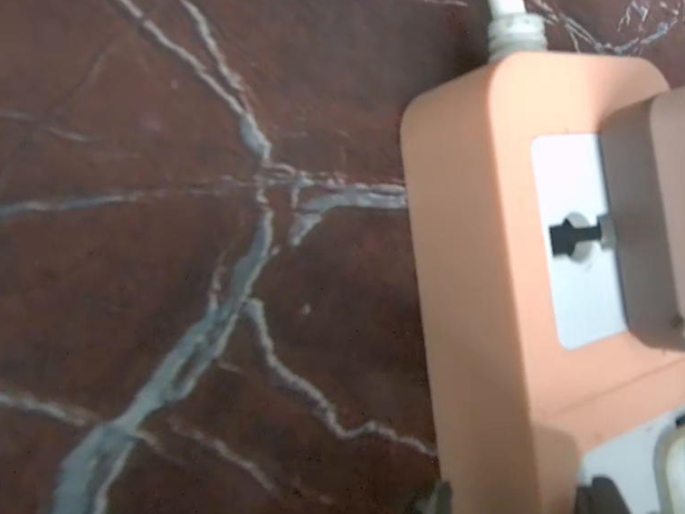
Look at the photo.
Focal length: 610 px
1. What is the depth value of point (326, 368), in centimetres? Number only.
11.5
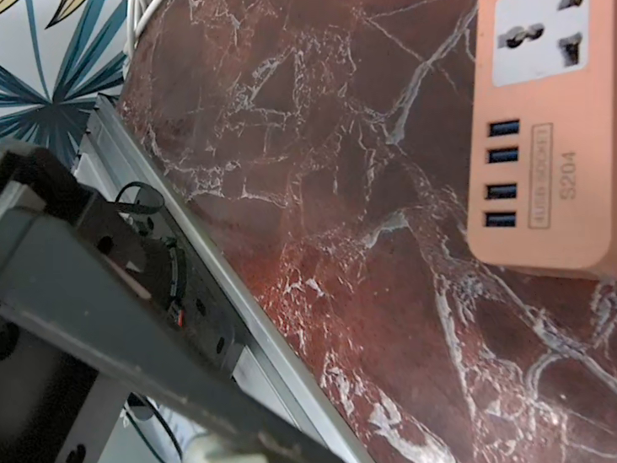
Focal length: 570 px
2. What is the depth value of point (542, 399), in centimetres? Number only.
22.6
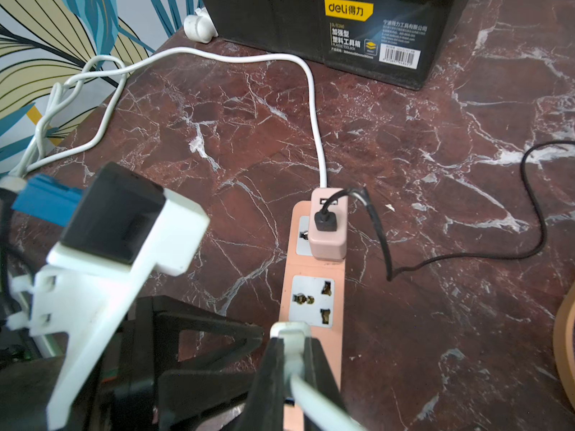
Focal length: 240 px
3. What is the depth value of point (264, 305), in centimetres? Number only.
22.6
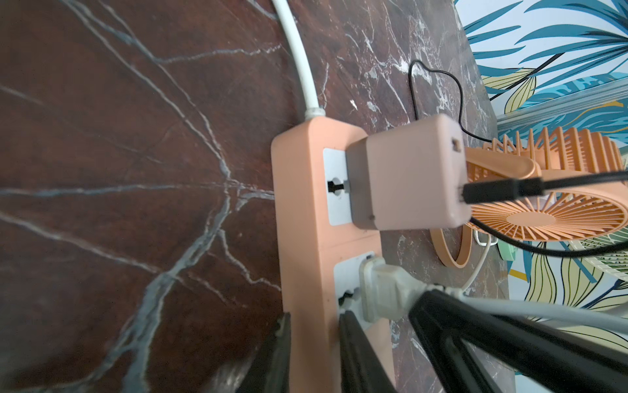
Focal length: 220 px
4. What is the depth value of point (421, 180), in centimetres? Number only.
8.3
